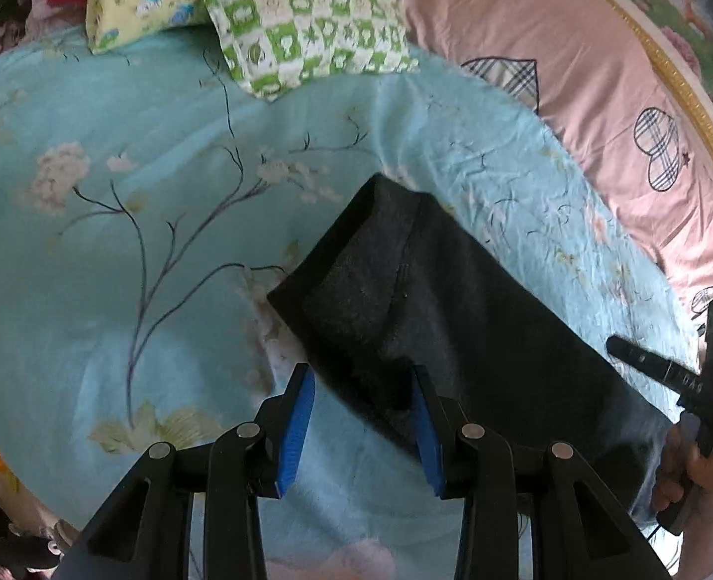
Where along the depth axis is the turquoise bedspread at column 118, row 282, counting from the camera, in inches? 4.8
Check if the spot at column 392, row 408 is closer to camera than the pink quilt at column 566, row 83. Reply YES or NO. YES
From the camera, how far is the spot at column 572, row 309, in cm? 27.2
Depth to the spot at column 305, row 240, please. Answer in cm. 18.0
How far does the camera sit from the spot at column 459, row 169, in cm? 31.1
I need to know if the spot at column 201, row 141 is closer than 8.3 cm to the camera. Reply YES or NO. NO
